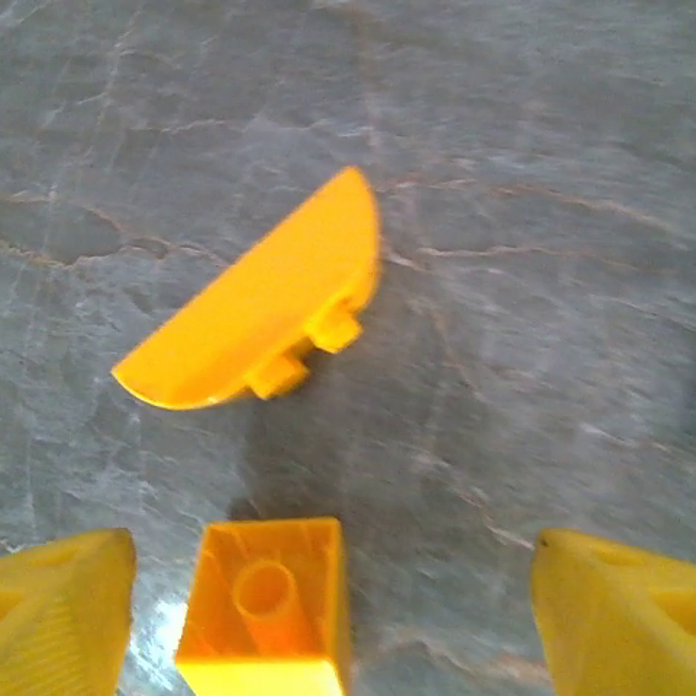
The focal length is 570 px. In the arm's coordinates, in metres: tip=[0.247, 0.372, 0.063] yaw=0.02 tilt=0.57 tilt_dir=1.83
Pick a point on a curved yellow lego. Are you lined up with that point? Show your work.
Curved yellow lego: at (254, 312)
Spot straight below the gripper: (361, 506)
Gap right in the picture: about -0.017 m
Gap up in the picture: about 0.042 m
Picture right, in the arm's axes = (cos(yaw), sin(yaw)) = (cos(0.02), sin(0.02)) = (1.000, 0.020)
Picture up, in the arm's axes = (-sin(yaw), cos(yaw)) = (-0.020, 1.000)
Move = gap right * picture right + gap up * picture up = -0.017 * (1.000, 0.020) + 0.042 * (-0.020, 1.000) = (-0.018, 0.042) m
New position = tip + move = (0.247, 0.372) + (-0.018, 0.042) = (0.229, 0.414) m
Length of the move = sqrt((-0.018)^2 + 0.042^2) = 0.046 m
Lined up (within 0.02 m)? 0.046 >= 0.02, so no
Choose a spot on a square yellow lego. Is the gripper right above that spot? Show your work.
Square yellow lego: at (261, 602)
Spot straight below the gripper: (361, 506)
Gap right in the picture: about -0.020 m
Gap up in the picture: about -0.018 m
Picture right, in the arm's axes = (cos(yaw), sin(yaw)) = (cos(0.02), sin(0.02)) = (1.000, 0.020)
Picture up, in the arm's axes = (-sin(yaw), cos(yaw)) = (-0.020, 1.000)
Move = gap right * picture right + gap up * picture up = -0.020 * (1.000, 0.020) + (-0.018) * (-0.020, 1.000) = (-0.020, -0.018) m
New position = tip + move = (0.247, 0.372) + (-0.020, -0.018) = (0.227, 0.354) m
Length of the move = sqrt((-0.020)^2 + (-0.018)^2) = 0.027 m
Lined up (within 0.02 m)? 0.027 >= 0.02, so no
